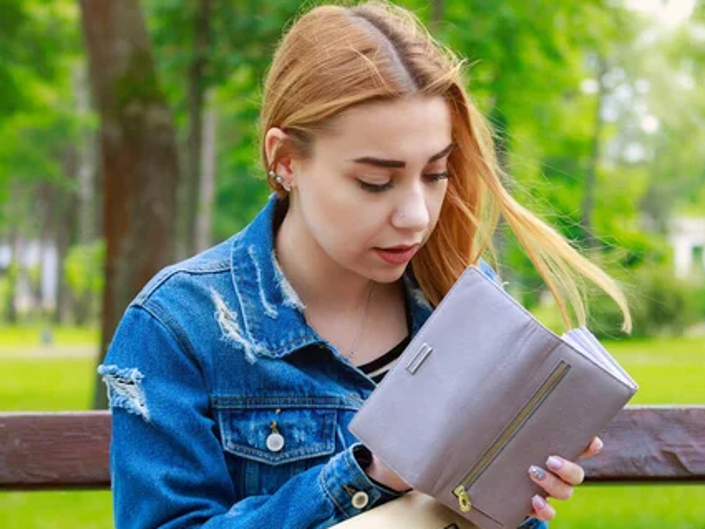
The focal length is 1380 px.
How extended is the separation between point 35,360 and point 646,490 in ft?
52.2

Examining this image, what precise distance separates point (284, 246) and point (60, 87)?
41.6 ft

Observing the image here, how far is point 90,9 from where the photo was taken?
10.5 m

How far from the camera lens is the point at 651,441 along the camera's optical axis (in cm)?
318

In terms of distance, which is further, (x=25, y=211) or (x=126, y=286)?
(x=25, y=211)

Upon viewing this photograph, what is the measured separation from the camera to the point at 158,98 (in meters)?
10.3

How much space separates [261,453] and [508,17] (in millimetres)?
10978

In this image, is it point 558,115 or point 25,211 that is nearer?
point 558,115

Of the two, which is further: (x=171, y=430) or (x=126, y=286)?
(x=126, y=286)

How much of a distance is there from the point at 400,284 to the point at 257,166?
14.9 inches

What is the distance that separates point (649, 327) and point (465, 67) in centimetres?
2739

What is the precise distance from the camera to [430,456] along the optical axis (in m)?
2.09

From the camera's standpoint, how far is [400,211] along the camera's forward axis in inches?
93.3

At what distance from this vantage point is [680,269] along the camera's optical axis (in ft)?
100

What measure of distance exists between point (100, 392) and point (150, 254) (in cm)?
126

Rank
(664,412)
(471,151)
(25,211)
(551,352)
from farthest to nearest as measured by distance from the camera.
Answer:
1. (25,211)
2. (664,412)
3. (471,151)
4. (551,352)

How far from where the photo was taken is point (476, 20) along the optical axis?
13002 millimetres

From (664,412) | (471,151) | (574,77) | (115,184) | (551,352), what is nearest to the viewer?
(551,352)

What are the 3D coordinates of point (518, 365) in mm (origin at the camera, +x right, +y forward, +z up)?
(252, 2082, -153)

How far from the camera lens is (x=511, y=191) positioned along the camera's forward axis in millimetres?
2838

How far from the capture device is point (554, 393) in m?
2.09

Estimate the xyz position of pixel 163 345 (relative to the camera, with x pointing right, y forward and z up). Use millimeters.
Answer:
(-330, 2415, -142)

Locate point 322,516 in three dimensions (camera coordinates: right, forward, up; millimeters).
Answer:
(-48, 2222, -407)
